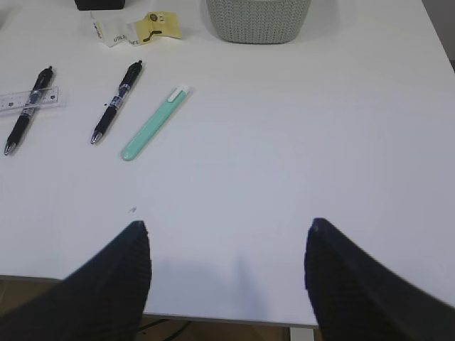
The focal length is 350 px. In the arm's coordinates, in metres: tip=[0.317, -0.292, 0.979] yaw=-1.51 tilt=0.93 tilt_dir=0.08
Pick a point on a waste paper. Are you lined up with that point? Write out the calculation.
Waste paper: at (135, 28)
Where the gripper would land if it went straight down: (227, 303)
Error right in the image ≈ -0.124 m
Error up in the image ≈ 0.366 m
Image right, in the arm's axes = (cos(yaw), sin(yaw)) = (cos(-1.51), sin(-1.51)) = (0.061, -0.998)
Image up, in the arm's axes = (-sin(yaw), cos(yaw)) = (0.998, 0.061)
Move = error right × image right + error up × image up = -0.124 × (0.061, -0.998) + 0.366 × (0.998, 0.061) = (0.358, 0.146) m
Target = tip + move = (0.317, -0.292) + (0.358, 0.146) = (0.675, -0.146) m
Length of the move = √(0.358² + 0.146²) = 0.387 m
Lined up (within 0.02 m)? 0.387 ≥ 0.02, so no
